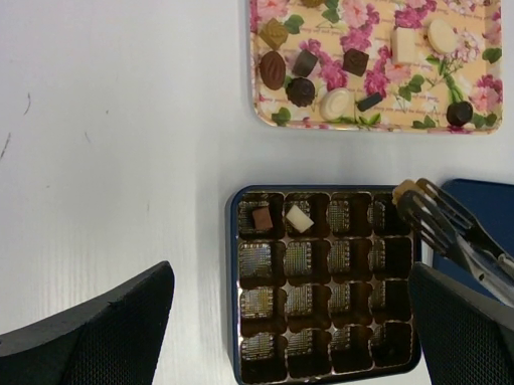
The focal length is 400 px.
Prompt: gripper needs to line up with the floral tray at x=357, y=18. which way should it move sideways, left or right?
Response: right

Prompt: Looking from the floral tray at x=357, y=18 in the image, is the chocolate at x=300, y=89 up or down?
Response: down

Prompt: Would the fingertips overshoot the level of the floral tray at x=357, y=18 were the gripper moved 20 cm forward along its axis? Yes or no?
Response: no

